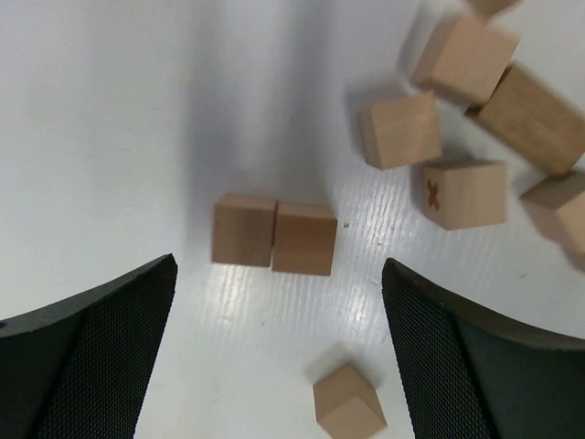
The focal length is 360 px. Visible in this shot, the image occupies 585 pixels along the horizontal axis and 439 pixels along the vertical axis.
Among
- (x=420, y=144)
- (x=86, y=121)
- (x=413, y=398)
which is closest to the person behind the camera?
(x=413, y=398)

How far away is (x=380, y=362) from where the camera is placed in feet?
0.754

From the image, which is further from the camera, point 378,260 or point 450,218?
point 378,260

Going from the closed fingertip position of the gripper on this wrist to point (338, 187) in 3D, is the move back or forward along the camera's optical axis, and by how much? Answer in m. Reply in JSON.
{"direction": "forward", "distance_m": 0.053}

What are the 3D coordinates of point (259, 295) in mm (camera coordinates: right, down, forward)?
(-19, 45, 218)

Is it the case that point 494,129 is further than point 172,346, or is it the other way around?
point 172,346

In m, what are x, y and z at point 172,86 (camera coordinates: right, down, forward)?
(-0.063, -0.072, 0.188)

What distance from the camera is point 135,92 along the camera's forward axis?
0.619 ft

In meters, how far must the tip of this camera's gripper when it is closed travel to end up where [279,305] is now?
0.078

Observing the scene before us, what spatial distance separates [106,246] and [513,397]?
0.210 meters

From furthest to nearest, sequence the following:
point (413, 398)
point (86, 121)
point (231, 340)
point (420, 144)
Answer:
1. point (231, 340)
2. point (86, 121)
3. point (420, 144)
4. point (413, 398)

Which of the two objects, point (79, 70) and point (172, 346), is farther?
point (172, 346)

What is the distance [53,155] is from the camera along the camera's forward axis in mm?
197

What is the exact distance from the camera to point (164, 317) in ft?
0.450

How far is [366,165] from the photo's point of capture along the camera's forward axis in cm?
19.9

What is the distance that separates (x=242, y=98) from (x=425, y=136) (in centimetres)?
9.5

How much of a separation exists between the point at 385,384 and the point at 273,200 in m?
0.143

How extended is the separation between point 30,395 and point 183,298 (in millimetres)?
151

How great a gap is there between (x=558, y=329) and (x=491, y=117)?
0.146 meters

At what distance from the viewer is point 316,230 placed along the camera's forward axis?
0.177 m

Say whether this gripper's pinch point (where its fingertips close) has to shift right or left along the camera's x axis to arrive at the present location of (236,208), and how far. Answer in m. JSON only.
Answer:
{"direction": "left", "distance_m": 0.021}

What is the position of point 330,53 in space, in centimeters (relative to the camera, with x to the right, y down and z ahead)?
(2.0, -8.7, 18.5)

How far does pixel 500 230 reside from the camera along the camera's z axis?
20.8 centimetres

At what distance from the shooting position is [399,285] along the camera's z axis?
0.409 feet

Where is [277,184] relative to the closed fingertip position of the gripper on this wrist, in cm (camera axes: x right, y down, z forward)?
(-0.2, -3.9, 5.2)

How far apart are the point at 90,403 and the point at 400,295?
0.097 m

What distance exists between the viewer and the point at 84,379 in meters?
0.086
